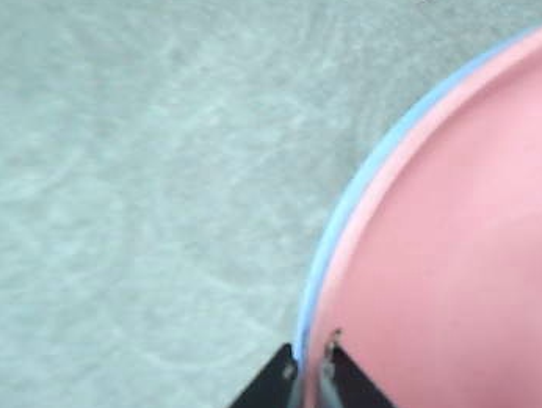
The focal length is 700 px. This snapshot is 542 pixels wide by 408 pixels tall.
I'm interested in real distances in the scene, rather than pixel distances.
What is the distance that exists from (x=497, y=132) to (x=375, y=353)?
54 millimetres

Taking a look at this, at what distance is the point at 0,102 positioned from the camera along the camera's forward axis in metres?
0.233

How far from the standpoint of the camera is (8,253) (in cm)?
23.4

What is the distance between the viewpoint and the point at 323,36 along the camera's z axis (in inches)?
8.79

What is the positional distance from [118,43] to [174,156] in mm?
40

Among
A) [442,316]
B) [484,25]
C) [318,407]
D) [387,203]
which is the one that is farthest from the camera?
[484,25]

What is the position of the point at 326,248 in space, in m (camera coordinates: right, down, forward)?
(0.010, 0.008, 0.127)

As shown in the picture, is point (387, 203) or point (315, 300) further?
point (387, 203)

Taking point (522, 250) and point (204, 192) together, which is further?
point (204, 192)

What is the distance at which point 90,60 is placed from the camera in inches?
9.07

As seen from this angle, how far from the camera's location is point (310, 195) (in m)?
0.225

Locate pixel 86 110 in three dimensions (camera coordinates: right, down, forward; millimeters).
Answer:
(-59, -30, 231)

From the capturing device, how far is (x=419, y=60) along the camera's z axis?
221mm

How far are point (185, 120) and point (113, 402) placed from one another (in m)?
0.095

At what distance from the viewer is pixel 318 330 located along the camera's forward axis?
4.67 inches

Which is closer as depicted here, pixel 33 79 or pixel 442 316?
pixel 442 316

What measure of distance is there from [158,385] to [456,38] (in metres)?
0.146

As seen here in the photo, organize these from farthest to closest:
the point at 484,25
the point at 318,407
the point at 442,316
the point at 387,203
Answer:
1. the point at 484,25
2. the point at 442,316
3. the point at 387,203
4. the point at 318,407

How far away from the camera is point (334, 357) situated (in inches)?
4.76

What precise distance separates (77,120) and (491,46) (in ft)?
0.435

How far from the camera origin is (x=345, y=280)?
0.138m

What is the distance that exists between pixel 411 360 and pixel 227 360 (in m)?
0.086

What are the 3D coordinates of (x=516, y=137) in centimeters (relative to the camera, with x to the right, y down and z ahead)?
(5.3, -1.4, 15.1)
